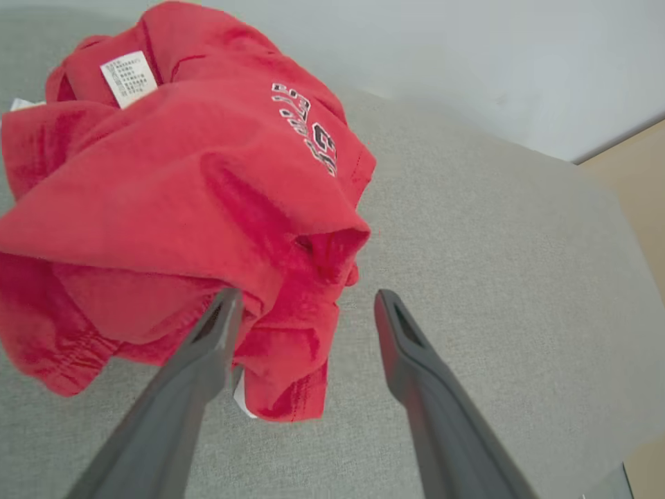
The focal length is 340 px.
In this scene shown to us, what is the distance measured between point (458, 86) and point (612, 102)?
334 millimetres

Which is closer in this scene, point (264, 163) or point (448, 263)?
point (264, 163)

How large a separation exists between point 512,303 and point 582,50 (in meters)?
0.528

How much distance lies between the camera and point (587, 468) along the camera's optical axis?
0.980 ft

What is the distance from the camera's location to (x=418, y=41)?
0.561 meters

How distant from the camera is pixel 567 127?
754 millimetres

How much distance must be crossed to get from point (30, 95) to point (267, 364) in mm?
263

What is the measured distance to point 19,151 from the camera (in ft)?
0.424

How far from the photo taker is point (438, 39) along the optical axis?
55.9cm

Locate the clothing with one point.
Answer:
(181, 195)

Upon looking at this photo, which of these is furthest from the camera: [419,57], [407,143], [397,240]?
[419,57]

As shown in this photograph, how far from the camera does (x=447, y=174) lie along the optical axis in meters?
0.380

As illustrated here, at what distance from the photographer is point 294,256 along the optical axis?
0.452 ft

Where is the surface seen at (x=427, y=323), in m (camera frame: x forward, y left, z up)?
(0.279, -0.077, -0.061)

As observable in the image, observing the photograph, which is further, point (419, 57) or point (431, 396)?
point (419, 57)

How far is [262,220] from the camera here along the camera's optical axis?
12.5 centimetres

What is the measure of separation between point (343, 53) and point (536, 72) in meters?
0.348

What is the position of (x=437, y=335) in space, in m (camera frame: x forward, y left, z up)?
(0.278, -0.085, -0.071)
